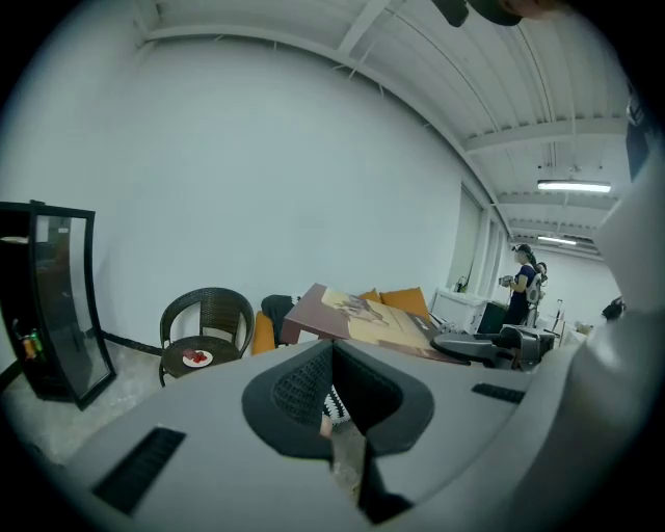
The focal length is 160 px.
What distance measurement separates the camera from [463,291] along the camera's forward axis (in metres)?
2.180

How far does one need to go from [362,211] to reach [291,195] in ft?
1.918

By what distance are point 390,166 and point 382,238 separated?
0.705m

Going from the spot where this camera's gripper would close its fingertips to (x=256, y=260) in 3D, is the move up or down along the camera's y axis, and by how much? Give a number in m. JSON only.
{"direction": "up", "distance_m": 0.067}

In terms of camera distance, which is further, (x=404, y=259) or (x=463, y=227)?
(x=463, y=227)

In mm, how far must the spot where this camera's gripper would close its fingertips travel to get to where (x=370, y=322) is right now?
111

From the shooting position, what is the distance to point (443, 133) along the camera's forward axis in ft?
4.791

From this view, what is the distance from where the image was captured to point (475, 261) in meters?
2.984

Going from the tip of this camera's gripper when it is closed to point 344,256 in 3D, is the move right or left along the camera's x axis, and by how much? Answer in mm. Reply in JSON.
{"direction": "right", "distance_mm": 80}

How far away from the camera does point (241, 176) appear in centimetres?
87.0

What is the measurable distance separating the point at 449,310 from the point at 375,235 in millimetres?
1473

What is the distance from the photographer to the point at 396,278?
1549mm

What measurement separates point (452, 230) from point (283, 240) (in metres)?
2.287

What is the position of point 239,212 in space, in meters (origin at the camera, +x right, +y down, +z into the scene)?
(-0.606, -0.322, 0.906)

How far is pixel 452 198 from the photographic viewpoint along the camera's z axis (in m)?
1.877

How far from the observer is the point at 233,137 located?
78.8 cm

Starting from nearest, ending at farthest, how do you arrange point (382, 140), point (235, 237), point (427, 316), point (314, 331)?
point (314, 331), point (235, 237), point (382, 140), point (427, 316)

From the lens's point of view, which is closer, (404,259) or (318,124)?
(318,124)

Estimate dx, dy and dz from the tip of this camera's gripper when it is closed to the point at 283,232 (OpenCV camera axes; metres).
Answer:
(-0.354, -0.260, 0.935)

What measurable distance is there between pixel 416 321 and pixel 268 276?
0.991 meters

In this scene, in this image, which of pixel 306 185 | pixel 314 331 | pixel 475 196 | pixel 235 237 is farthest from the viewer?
pixel 475 196

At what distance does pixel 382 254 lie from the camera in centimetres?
142.5

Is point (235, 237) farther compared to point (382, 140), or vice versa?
point (382, 140)

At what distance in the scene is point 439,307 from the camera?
6.160ft

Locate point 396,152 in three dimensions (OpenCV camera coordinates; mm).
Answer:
(631, -1107, 1336)

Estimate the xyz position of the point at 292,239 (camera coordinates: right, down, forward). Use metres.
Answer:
(-0.287, -0.160, 1.079)

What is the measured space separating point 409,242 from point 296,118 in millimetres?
1527
